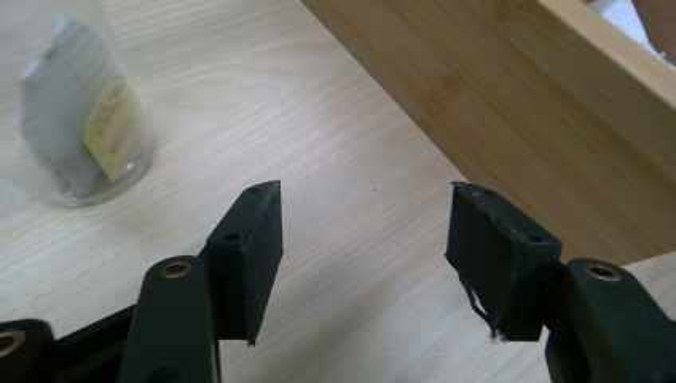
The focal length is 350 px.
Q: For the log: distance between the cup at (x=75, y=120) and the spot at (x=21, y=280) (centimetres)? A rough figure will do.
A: My estimate is 6 cm.
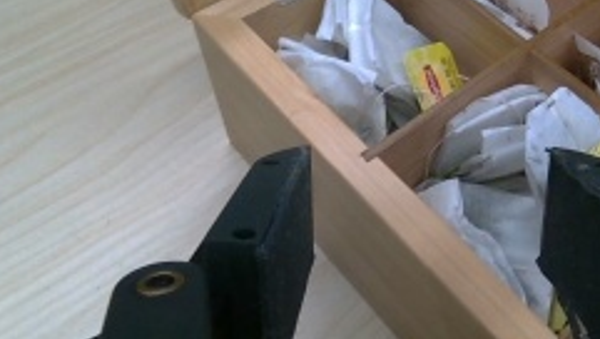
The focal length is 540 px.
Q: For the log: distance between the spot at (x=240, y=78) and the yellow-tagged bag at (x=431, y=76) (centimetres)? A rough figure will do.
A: My estimate is 6 cm.
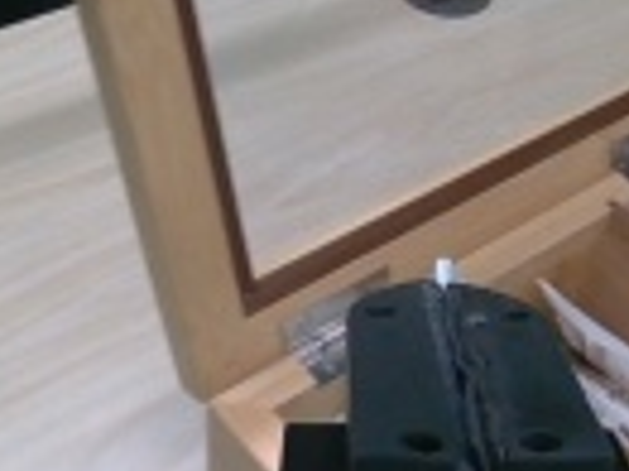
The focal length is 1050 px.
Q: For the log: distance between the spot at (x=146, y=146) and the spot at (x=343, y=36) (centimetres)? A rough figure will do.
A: My estimate is 6 cm.
